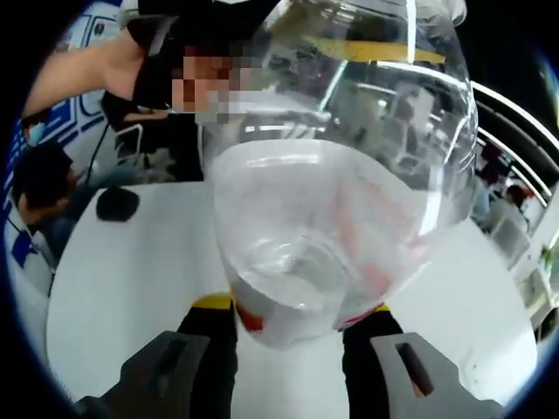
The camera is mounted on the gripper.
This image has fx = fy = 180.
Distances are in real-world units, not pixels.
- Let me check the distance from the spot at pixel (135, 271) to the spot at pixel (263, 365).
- approximately 17.7 cm
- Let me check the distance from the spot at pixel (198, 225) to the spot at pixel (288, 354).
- approximately 19.8 cm
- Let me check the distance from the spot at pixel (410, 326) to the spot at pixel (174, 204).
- approximately 38.8 cm
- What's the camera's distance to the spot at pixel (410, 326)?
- approximately 16.5 cm
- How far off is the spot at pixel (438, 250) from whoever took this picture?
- approximately 29.4 cm
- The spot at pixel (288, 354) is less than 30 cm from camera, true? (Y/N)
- Y
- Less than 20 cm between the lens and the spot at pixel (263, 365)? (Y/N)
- Y
